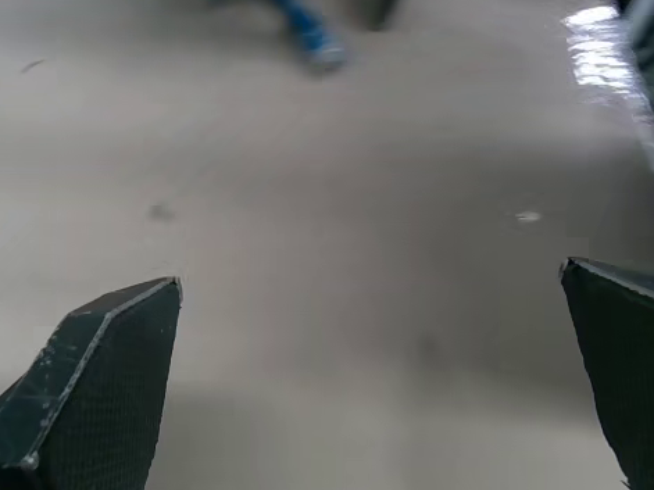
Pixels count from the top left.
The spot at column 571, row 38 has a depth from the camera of 0.250 m.
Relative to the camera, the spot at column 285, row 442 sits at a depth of 0.123 m.
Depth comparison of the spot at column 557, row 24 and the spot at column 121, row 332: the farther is the spot at column 557, row 24.
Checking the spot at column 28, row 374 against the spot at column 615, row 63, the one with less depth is the spot at column 28, row 374.
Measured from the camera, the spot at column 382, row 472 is 0.124 m away.
